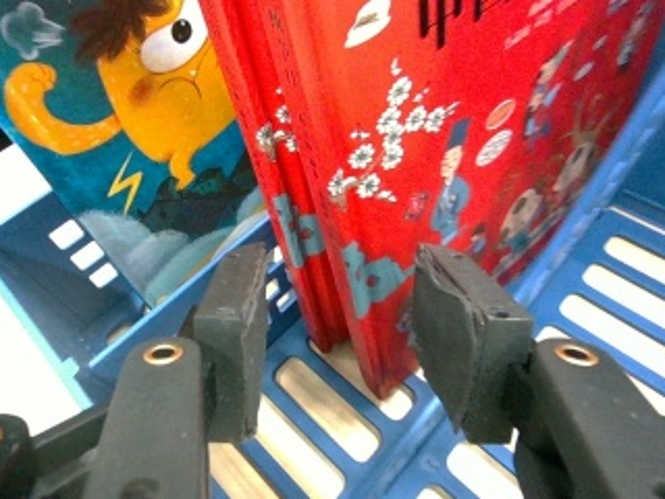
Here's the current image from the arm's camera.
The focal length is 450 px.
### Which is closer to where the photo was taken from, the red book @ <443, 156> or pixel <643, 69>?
red book @ <443, 156>

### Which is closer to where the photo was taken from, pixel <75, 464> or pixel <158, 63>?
pixel <75, 464>

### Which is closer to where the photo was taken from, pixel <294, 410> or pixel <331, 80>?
pixel <331, 80>

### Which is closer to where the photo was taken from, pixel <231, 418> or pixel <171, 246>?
pixel <231, 418>

